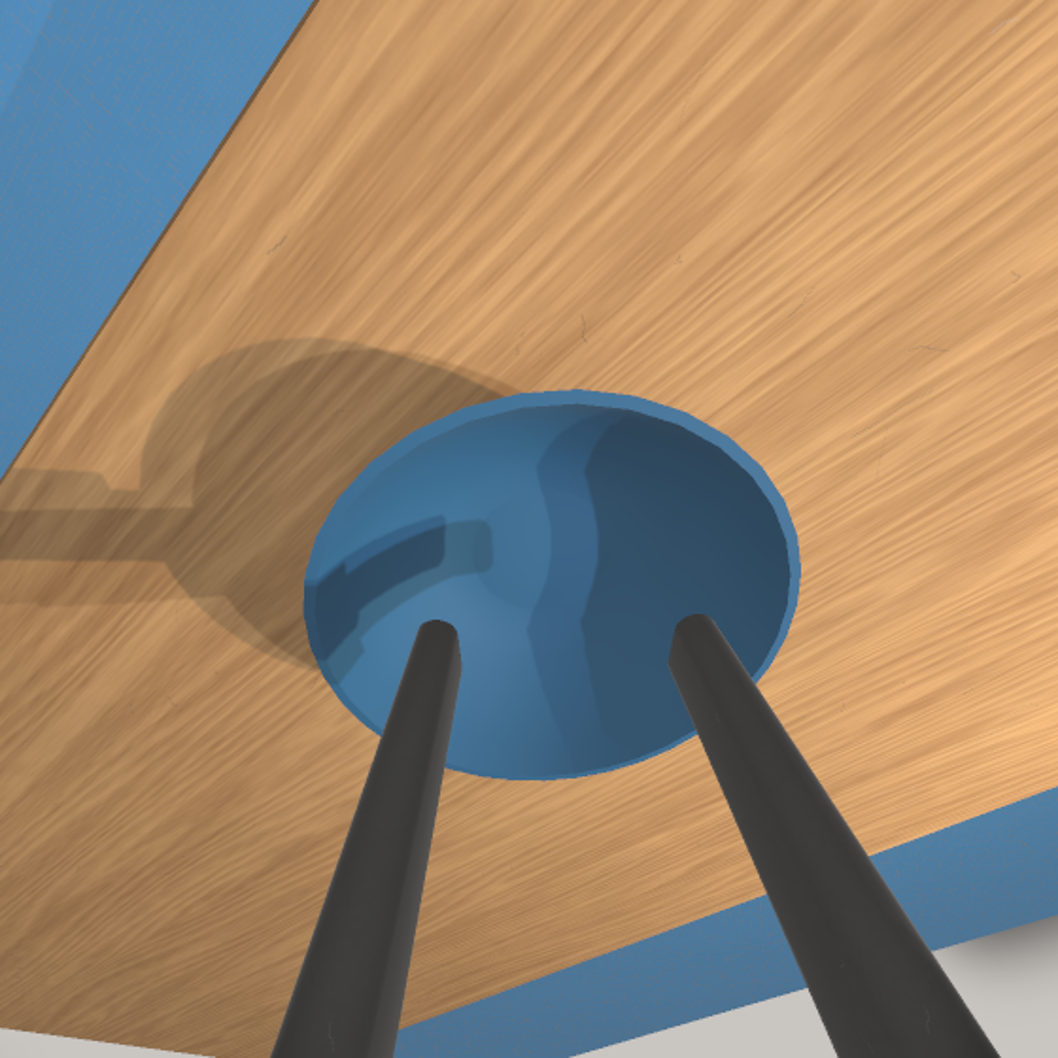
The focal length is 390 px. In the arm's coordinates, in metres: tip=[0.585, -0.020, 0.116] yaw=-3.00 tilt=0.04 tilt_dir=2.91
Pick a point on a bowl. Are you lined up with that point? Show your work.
Bowl: at (552, 575)
Where the gripper would land: (545, 541)
Error right in the image ≈ 0.003 m
Error up in the image ≈ -0.017 m
Image right, in the arm's axes = (cos(yaw), sin(yaw)) = (cos(-3.00), sin(-3.00)) = (-0.990, -0.141)
Image up, in the arm's axes = (-sin(yaw), cos(yaw)) = (0.141, -0.990)
Move = error right * image right + error up * image up = 0.003 * (-0.990, -0.141) + (-0.017) * (0.141, -0.990) = (-0.005, 0.016) m
Goal = tip + move = (0.585, -0.020) + (-0.005, 0.016) = (0.580, -0.004) m
Distance to move = sqrt((-0.005)^2 + 0.016^2) = 0.017 m
Lined up (within 0.02 m)? 0.017 < 0.02, so yes
